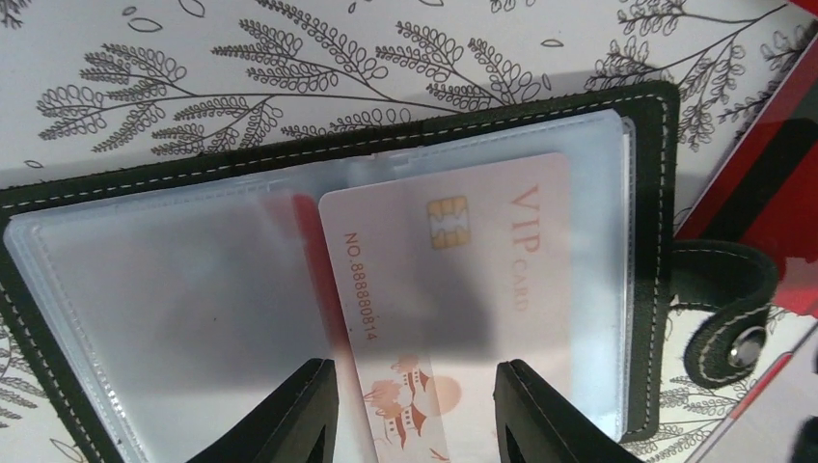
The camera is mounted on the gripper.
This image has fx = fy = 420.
Can you tell me if the black card holder located at (642,103) is right or left of the pale pink VIP card in this shot? -> Right
Vertically in the image, from the black card holder located at (642,103) to the pale pink VIP card: up or down? -> Down
